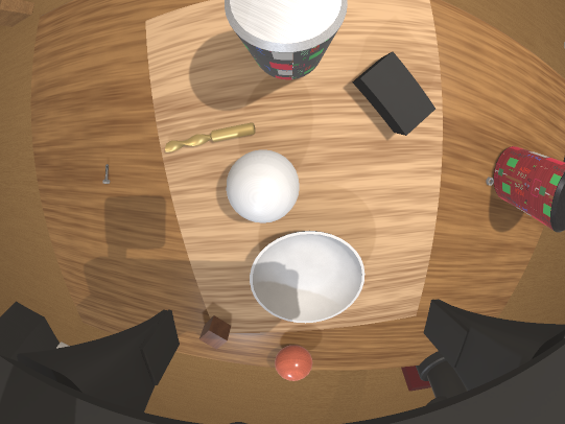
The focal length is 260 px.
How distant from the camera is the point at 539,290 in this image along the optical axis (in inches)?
49.10

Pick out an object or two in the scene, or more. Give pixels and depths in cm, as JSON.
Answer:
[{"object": "bolt", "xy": [107, 173], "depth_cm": 25.8}, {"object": "cube", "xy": [215, 332], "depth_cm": 31.5}, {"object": "ball", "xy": [262, 186], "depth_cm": 19.8}, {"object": "block", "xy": [395, 94], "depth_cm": 19.6}, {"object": "can", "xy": [286, 16], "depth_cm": 10.4}, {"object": "bowl", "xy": [307, 277], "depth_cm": 30.2}]

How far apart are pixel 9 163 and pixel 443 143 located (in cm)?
216.2

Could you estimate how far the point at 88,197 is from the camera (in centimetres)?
27.7

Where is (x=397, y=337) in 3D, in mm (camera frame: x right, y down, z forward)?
(187, 203, 352)

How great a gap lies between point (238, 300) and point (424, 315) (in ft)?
0.932

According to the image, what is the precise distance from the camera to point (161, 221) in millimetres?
286

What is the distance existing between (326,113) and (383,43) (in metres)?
0.098

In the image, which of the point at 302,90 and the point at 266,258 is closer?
the point at 302,90

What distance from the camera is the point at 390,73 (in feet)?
0.620

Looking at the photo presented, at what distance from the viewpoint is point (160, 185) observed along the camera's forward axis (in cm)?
26.8

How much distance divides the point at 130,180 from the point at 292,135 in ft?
0.645

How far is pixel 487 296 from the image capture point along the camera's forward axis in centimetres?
32.1

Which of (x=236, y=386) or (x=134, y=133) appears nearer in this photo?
(x=134, y=133)

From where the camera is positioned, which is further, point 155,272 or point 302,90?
point 155,272

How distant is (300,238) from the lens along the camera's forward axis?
0.275 meters

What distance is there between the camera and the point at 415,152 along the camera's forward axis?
0.245 m

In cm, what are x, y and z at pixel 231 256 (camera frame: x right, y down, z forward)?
(-6.1, 5.3, 29.9)
